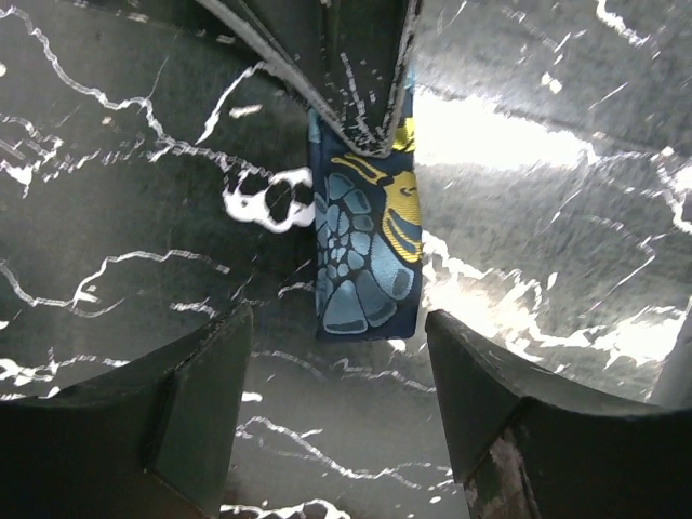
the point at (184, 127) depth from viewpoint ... 15.8 cm.
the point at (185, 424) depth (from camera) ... 8.8 cm.
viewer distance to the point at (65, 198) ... 16.4 cm.
